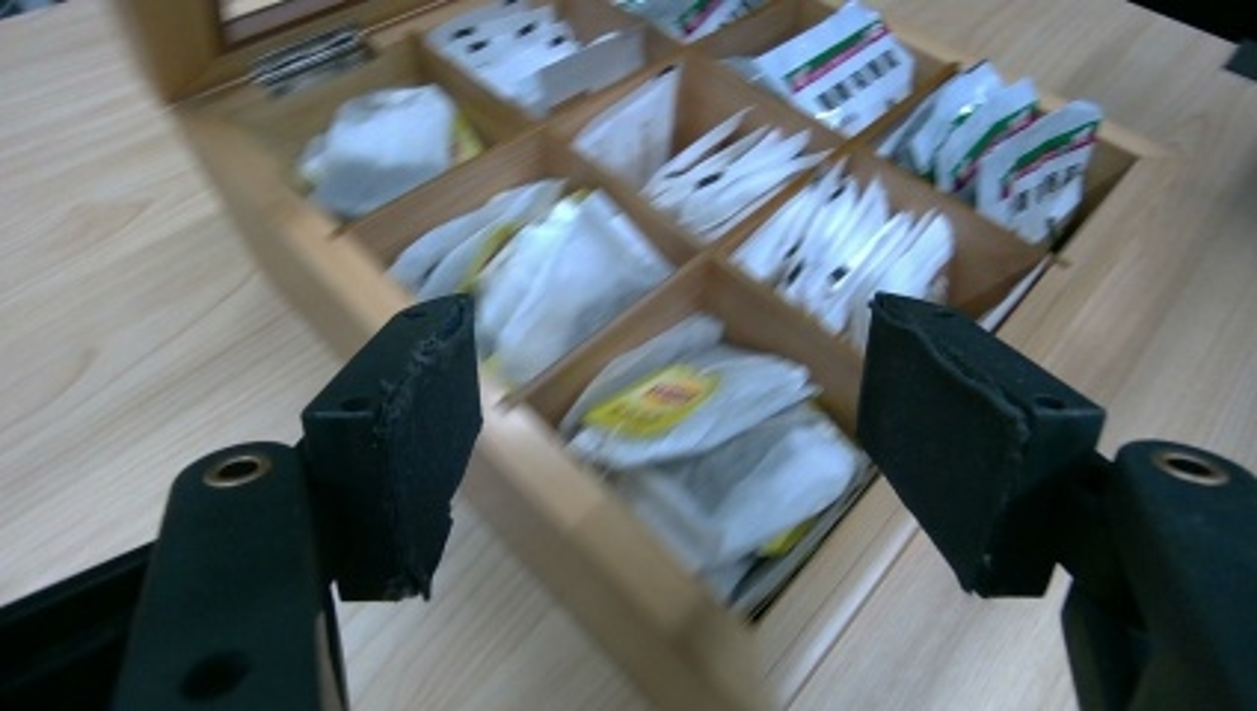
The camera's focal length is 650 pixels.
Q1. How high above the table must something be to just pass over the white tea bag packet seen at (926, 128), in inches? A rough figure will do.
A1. 3 in

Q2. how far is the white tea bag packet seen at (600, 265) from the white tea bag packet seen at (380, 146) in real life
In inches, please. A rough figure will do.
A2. 4 in

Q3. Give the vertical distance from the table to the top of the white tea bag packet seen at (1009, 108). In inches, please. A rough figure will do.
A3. 3 in

